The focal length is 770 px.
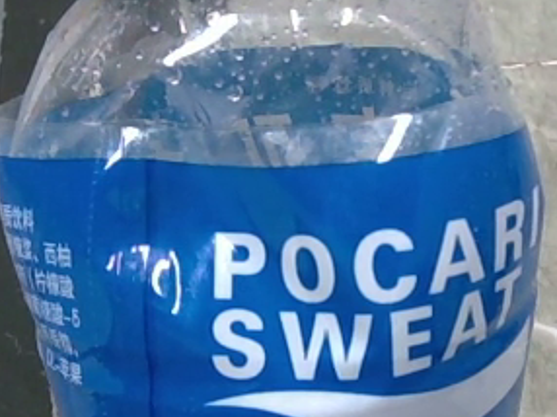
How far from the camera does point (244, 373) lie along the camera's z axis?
2.57 inches

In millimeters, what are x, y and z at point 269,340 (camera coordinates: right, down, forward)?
(-1, 11, 65)

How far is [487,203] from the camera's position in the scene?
66mm

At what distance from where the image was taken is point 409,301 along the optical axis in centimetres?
6.4

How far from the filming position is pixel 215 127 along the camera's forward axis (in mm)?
68

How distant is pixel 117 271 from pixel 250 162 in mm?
15

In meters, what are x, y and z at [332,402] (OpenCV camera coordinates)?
(0.005, 0.017, 0.065)

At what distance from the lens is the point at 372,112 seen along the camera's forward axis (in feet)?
0.218

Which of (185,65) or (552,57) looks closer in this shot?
(185,65)

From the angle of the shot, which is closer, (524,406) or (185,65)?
(185,65)

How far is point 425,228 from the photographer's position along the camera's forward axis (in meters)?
0.064

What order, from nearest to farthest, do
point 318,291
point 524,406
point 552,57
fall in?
point 318,291 → point 524,406 → point 552,57

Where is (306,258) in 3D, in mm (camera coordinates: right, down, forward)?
(2, 4, 64)

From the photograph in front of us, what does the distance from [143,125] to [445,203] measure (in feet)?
0.089

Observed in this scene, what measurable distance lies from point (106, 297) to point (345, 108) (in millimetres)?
27

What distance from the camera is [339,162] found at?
6.3 cm

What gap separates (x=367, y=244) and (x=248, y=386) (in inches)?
0.63

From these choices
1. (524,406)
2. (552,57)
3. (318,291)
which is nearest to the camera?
(318,291)

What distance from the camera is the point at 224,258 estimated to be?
6.5 centimetres

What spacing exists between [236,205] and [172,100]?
1.2cm

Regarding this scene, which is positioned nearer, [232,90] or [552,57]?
[232,90]

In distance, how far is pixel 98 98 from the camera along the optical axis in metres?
0.074
